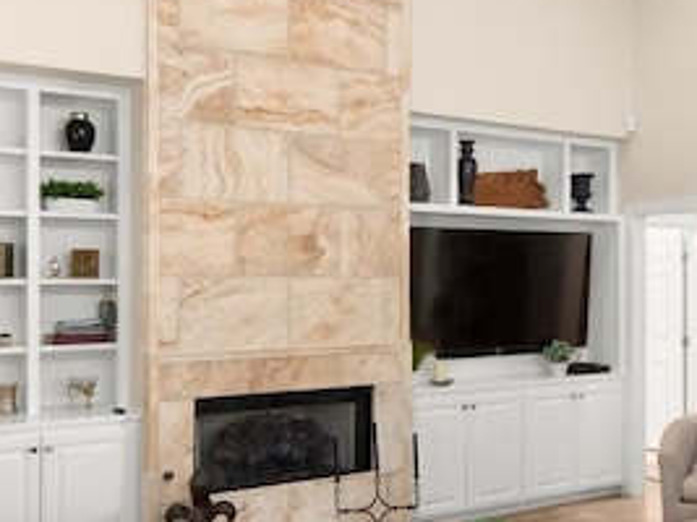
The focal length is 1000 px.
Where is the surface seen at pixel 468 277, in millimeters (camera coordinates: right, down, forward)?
(789, 112, 6480)

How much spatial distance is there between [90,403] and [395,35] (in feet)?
8.84

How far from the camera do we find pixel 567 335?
22.8 feet

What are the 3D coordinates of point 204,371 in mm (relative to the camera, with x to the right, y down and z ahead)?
(-731, 586, 5327)

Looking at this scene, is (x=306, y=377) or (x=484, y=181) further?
(x=484, y=181)

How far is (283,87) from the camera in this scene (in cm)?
564

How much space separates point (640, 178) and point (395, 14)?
83.8 inches

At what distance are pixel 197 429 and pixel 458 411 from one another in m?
1.71

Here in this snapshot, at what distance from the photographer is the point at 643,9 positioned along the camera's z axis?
693cm

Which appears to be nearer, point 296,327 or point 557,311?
point 296,327

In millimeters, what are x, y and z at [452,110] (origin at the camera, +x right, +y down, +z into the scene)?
(664, -929, 6299)

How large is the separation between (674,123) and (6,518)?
15.4ft

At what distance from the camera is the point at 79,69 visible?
5163 mm

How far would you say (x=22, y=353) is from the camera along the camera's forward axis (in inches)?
208

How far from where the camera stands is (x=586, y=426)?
6722mm

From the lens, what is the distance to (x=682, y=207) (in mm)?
6510

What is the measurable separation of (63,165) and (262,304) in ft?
4.06

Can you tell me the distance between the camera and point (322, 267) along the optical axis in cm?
570

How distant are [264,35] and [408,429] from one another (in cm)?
235

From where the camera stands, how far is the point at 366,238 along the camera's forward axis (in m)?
5.86

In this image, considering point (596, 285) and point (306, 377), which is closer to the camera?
point (306, 377)
